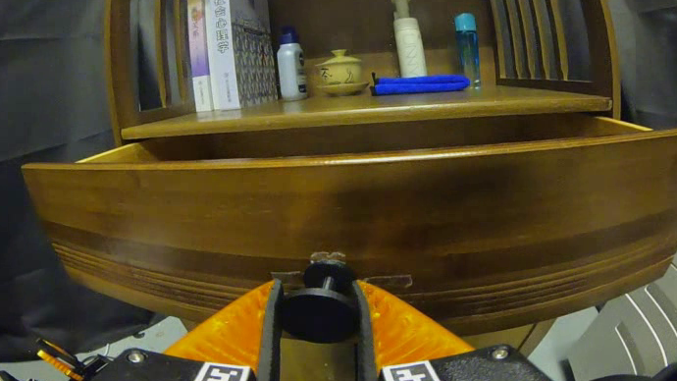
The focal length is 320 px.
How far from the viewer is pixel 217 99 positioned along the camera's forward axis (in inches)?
18.36

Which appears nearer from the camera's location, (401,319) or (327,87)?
(401,319)

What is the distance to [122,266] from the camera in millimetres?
194

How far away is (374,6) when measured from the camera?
1.706 ft

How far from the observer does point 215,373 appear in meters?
0.070

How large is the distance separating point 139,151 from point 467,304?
35.3 cm

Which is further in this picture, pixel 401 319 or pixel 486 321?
pixel 486 321

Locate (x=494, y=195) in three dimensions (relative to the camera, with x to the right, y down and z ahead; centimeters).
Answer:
(7.6, 0.5, 14.5)

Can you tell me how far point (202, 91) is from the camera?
459mm

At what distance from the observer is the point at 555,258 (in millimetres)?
157

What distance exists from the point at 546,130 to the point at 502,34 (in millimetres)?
308

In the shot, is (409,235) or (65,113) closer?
(409,235)

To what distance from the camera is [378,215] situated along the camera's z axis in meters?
0.155

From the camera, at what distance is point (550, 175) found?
0.137m

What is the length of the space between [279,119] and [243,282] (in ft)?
0.563

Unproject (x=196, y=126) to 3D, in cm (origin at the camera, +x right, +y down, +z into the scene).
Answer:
(-14.4, -7.2, 29.8)

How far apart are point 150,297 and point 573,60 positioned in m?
0.508

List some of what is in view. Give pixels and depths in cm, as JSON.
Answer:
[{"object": "countertop stand books", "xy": [230, 39], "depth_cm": 38.5}, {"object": "dark round knob", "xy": [320, 312], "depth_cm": 13.4}, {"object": "folded blue cloth", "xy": [420, 84], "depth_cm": 41.8}, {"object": "blue bottle", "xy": [466, 47], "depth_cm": 44.8}, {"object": "lidded ceramic pot", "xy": [339, 74], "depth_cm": 46.7}, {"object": "brown wooden drawer", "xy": [365, 214], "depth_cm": 15.5}]
